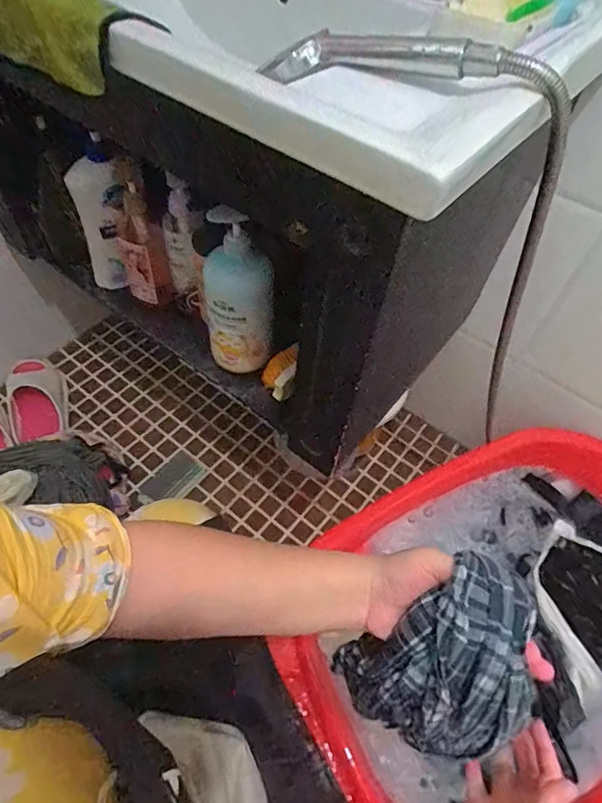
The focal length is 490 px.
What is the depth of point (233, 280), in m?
0.64
